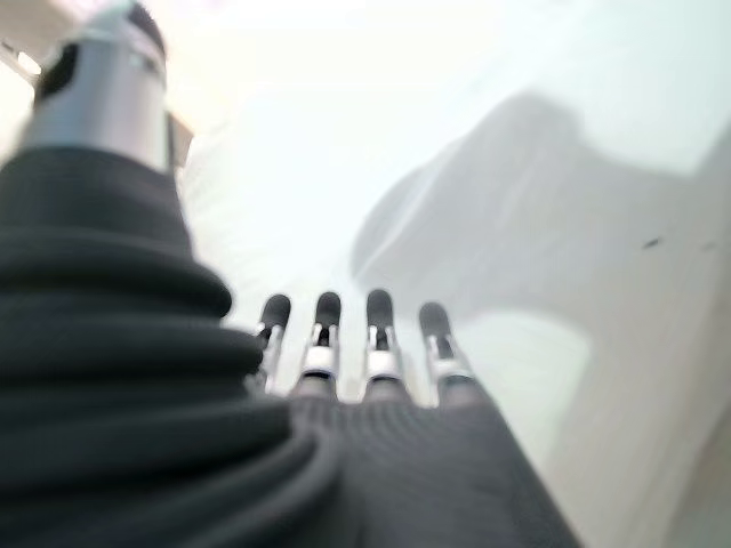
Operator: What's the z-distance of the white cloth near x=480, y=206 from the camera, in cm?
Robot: 25.7 cm
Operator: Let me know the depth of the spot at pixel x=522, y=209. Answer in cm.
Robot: 26.5 cm
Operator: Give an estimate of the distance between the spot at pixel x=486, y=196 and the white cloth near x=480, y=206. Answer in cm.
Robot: 0.8 cm
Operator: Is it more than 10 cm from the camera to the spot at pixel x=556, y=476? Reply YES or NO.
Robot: YES
